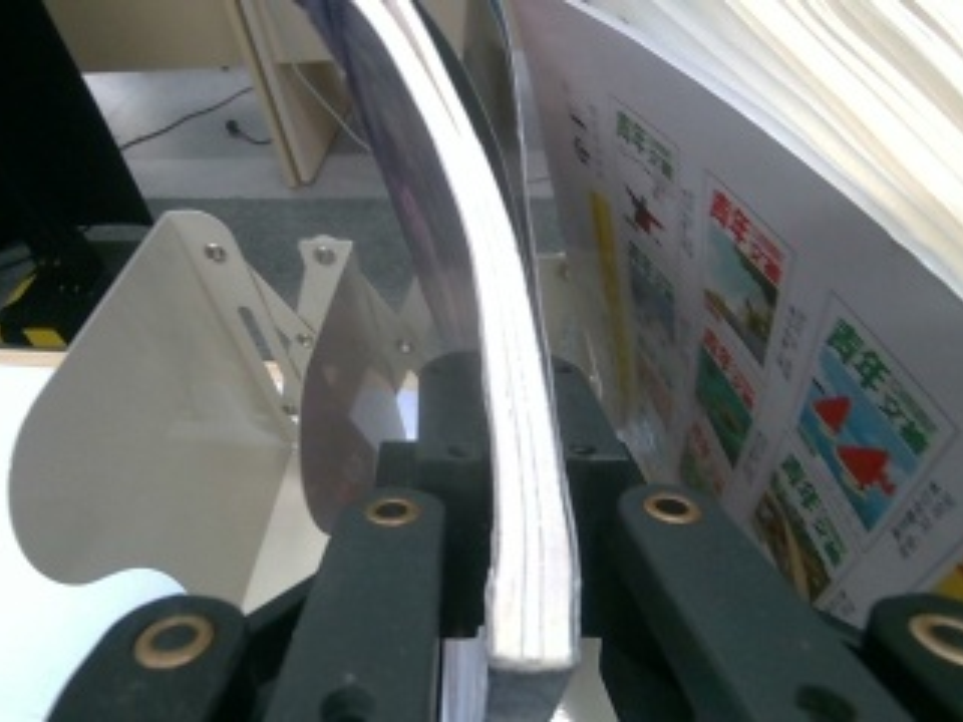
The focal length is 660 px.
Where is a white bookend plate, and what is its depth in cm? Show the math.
Position in the image: (161, 437)
Edges: (111, 573), (231, 236)
Size in the image = √((231 - 111)² + (573 - 236)²) = 358 px
Physical size ≈ 13.9 cm
Distance from the camera = focal length × physical size / size in the image = 660 × 13.9 / 358 = 25.6 cm
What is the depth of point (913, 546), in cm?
8.8
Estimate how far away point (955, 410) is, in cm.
7.5
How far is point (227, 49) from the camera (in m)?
1.49
